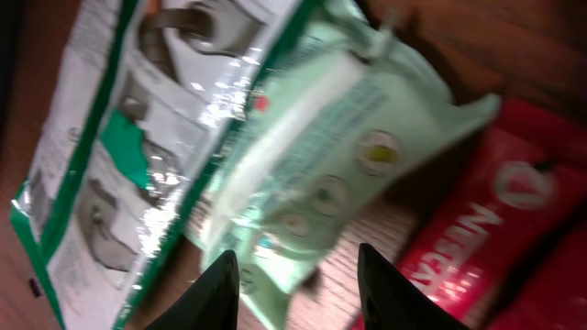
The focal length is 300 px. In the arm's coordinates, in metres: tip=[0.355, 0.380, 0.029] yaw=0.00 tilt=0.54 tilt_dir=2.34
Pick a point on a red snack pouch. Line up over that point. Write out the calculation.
Red snack pouch: at (520, 188)
Spot straight below the gripper: (304, 259)
Error right in the picture ~ 0.065 m
Error up in the picture ~ 0.028 m
Picture right, in the arm's axes = (cos(yaw), sin(yaw)) = (cos(0.00), sin(0.00)) = (1.000, 0.000)
Picture up, in the arm's axes = (-sin(yaw), cos(yaw)) = (0.000, 1.000)
Move = error right * picture right + error up * picture up = 0.065 * (1.000, 0.000) + 0.028 * (0.000, 1.000) = (0.065, 0.028) m
Target = tip + move = (0.355, 0.380) + (0.065, 0.028) = (0.420, 0.408) m
Length of the move = sqrt(0.065**2 + 0.028**2) = 0.071 m
Lined up before the move (within 0.02 m)? 0.071 >= 0.02, so no
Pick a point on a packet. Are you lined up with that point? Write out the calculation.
Packet: at (193, 50)
Spot straight below the gripper: (304, 259)
Error right in the picture ~ -0.037 m
Error up in the picture ~ 0.074 m
Picture right, in the arm's axes = (cos(yaw), sin(yaw)) = (cos(0.00), sin(0.00)) = (1.000, 0.000)
Picture up, in the arm's axes = (-sin(yaw), cos(yaw)) = (0.000, 1.000)
Move = error right * picture right + error up * picture up = -0.037 * (1.000, 0.000) + 0.074 * (0.000, 1.000) = (-0.037, 0.074) m
Target = tip + move = (0.355, 0.380) + (-0.037, 0.074) = (0.318, 0.454) m
Length of the move = sqrt((-0.037)**2 + 0.074**2) = 0.083 m
Lined up (within 0.02 m)? 0.083 >= 0.02, so no
